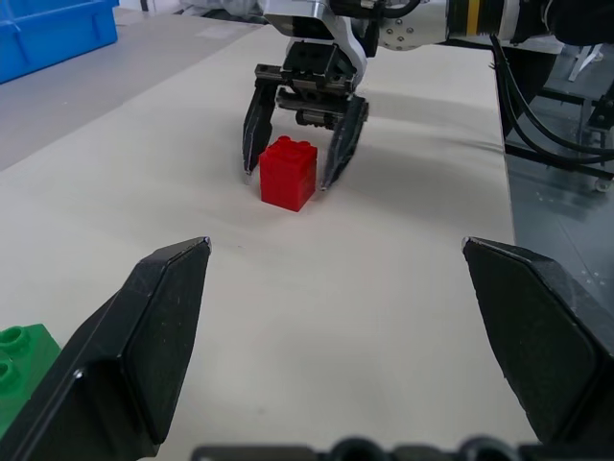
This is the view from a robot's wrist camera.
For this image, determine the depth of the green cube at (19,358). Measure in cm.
14.9 cm

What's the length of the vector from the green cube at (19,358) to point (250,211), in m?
0.157 m

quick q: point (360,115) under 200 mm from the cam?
no

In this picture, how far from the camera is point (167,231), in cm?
25.2 cm

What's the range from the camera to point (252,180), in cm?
30.0 cm

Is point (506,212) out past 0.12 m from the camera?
yes

